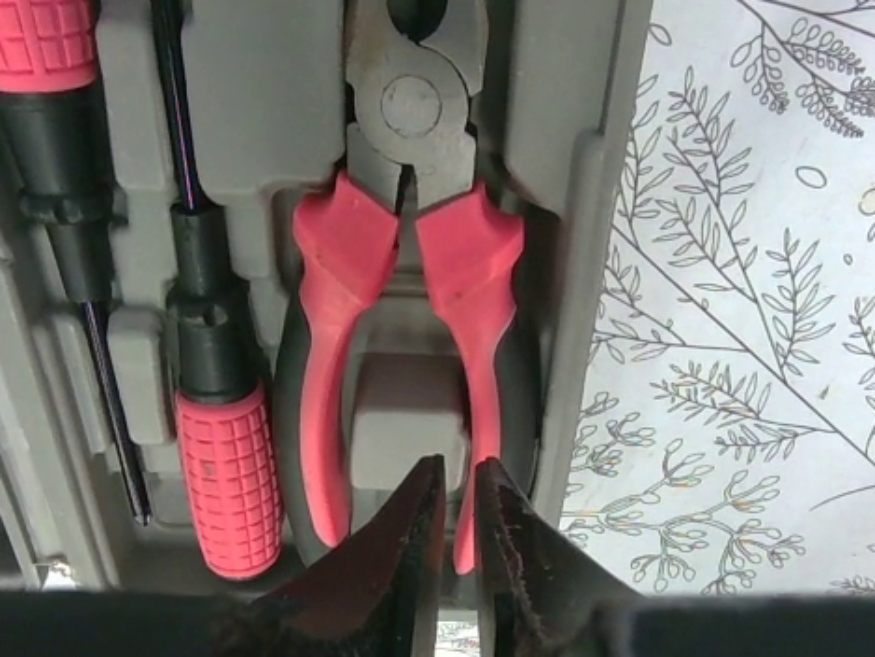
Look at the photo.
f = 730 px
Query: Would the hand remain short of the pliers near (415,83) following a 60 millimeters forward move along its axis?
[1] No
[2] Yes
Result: 1
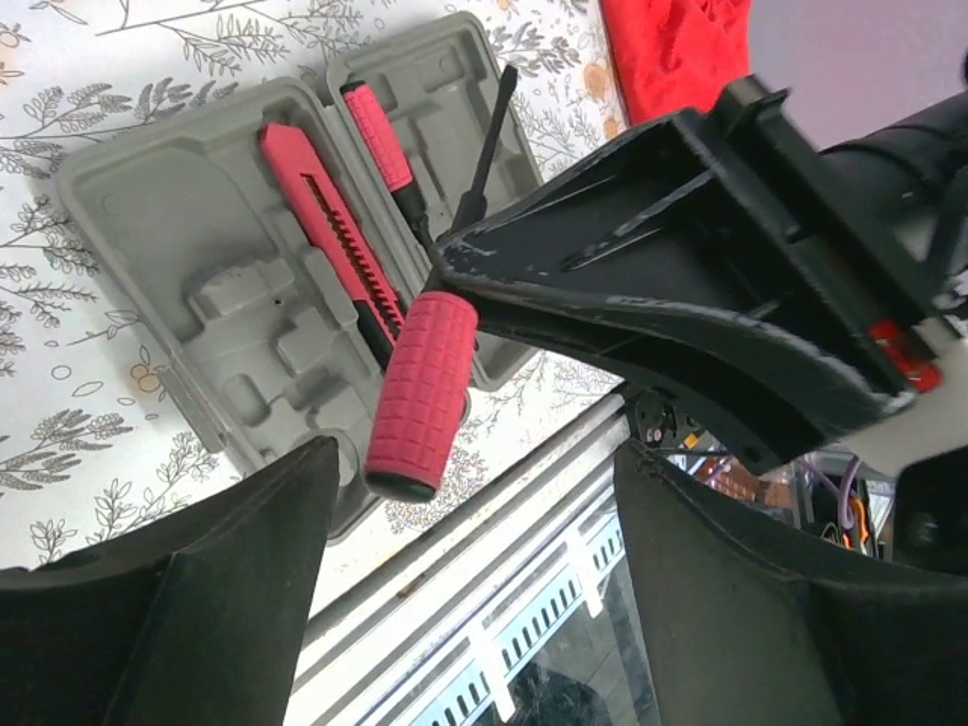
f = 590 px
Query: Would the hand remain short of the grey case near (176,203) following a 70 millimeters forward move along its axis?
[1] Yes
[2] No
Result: 1
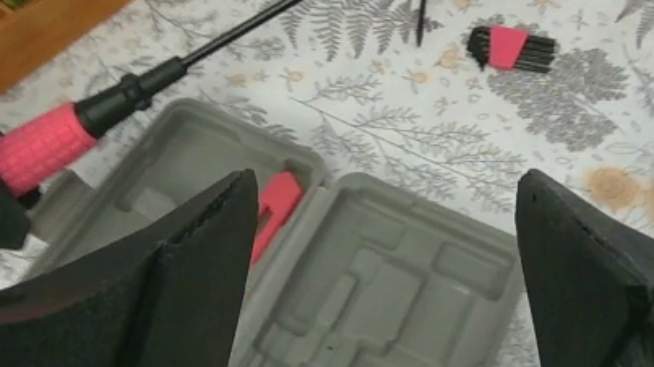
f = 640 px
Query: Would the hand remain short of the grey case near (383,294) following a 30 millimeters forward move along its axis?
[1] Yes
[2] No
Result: 1
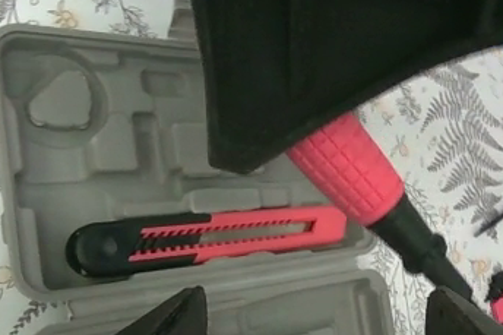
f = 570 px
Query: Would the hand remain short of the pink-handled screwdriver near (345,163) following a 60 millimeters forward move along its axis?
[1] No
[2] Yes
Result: 1
